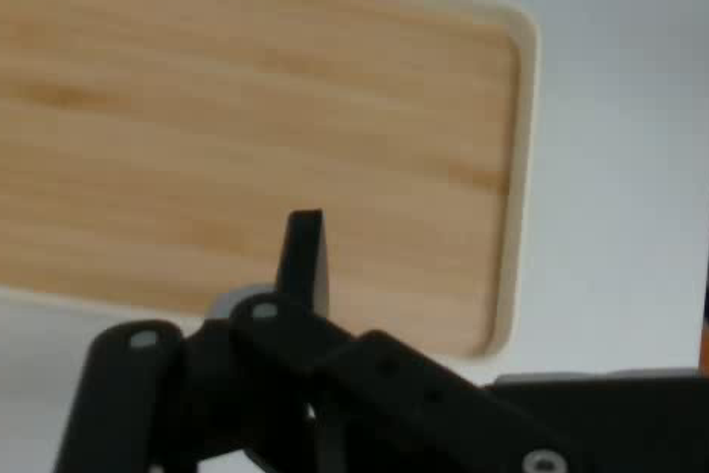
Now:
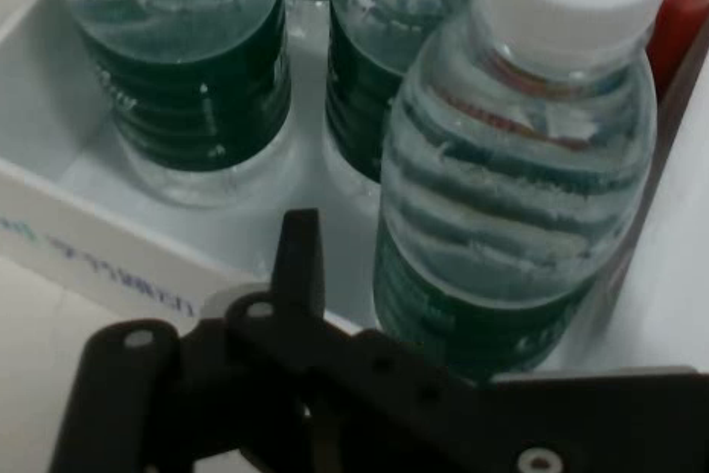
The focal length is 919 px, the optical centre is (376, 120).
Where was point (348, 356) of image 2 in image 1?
on the gripper
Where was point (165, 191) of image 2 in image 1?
out of view
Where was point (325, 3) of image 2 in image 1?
out of view
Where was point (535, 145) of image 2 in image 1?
out of view
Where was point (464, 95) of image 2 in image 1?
out of view
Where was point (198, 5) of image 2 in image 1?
out of view
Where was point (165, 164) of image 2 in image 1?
out of view
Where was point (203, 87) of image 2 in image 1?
out of view
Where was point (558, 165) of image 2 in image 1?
out of view
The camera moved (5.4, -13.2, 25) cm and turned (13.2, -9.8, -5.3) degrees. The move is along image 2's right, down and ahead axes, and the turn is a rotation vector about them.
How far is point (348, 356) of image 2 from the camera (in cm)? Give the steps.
Same point in image 1: it moves with the camera, so can't triangulate
Depth by eye ~ 11.7 cm
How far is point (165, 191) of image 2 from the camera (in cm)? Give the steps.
Same point in image 1: out of view, so can't triangulate
Depth by eye ~ 32.0 cm
